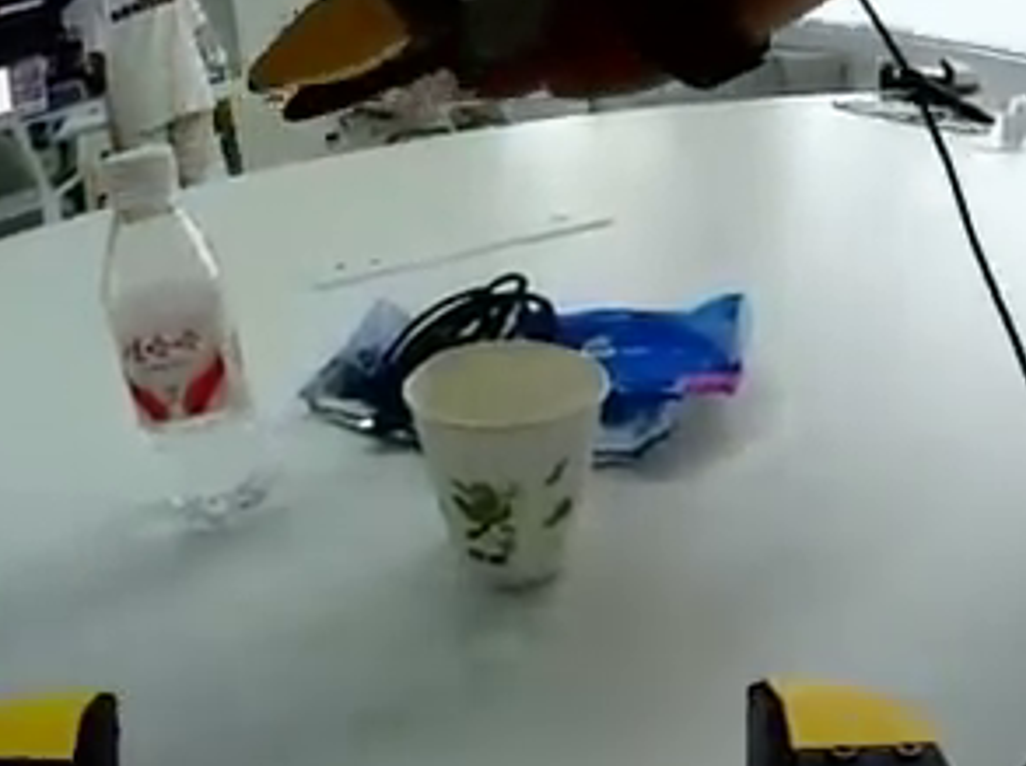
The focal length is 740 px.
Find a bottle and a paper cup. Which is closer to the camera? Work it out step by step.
Bottle: pixel (180, 358), depth ≈ 29.2 cm
Paper cup: pixel (530, 473), depth ≈ 25.5 cm
Compare the depths: 25.5 < 29.2
Answer: paper cup
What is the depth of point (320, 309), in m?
0.570
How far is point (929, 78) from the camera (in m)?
1.372
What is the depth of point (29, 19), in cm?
268.1
